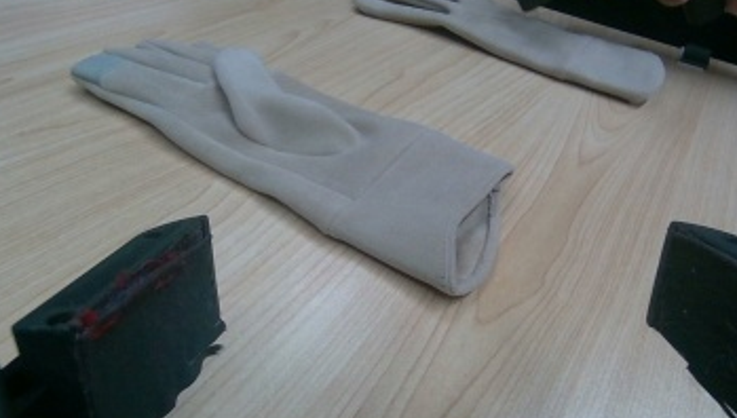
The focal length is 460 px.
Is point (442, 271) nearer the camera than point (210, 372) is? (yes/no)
No.
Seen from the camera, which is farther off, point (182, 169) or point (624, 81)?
Point (624, 81).
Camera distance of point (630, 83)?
30.7 centimetres.
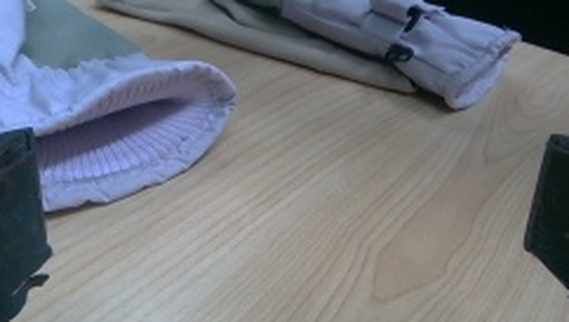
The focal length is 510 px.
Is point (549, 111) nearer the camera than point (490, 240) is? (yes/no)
No.
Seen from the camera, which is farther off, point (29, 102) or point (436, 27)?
Point (436, 27).
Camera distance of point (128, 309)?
15.7 centimetres.
